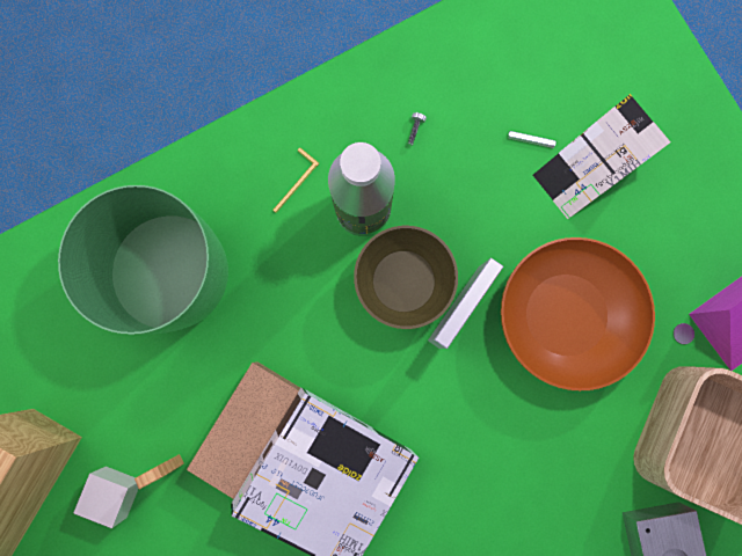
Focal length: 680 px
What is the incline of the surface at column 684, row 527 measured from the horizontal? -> 0 degrees.
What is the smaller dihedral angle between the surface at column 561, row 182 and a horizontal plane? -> 40 degrees.
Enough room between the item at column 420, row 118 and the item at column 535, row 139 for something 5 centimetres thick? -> Yes.
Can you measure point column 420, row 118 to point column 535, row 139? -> 12 centimetres.
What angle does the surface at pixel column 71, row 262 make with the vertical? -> 1 degree.
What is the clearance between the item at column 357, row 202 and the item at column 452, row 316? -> 10 centimetres.
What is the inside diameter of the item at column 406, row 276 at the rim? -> 9 centimetres.
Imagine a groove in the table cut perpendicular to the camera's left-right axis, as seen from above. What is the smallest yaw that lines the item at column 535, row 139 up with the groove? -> 77 degrees.
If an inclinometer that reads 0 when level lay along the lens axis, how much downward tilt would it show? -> 84 degrees.
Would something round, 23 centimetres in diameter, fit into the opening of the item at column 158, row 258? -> No.
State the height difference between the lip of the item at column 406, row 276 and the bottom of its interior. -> 4 centimetres.
